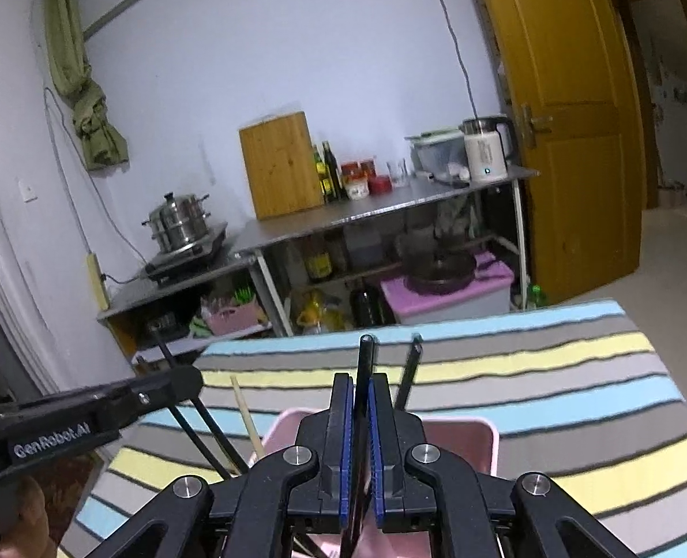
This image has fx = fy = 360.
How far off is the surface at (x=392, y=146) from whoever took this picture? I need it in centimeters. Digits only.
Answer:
155.0
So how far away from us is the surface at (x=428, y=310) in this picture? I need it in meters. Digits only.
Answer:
1.341
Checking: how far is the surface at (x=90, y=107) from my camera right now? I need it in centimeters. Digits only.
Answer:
116.5
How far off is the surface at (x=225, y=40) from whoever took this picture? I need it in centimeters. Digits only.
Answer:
130.7
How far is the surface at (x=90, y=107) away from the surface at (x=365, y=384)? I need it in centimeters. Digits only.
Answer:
176.5
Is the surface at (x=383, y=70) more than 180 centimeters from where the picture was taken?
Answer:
no
